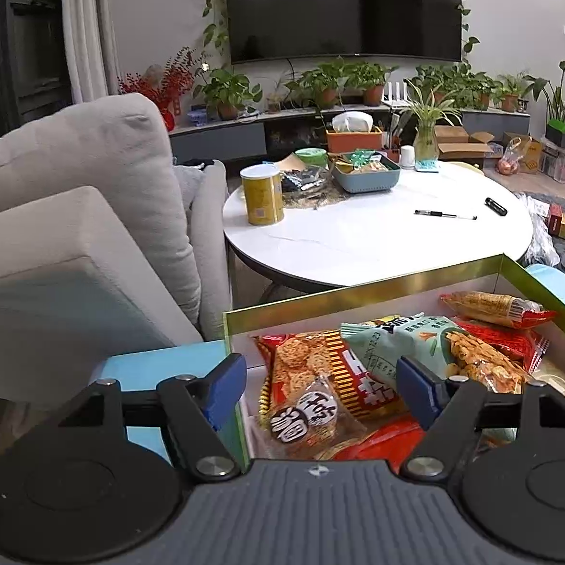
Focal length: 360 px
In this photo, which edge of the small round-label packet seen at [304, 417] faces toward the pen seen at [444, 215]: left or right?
Right.

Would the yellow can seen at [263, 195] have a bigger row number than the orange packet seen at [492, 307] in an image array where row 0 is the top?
No.

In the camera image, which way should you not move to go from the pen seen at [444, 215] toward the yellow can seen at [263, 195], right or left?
Right.

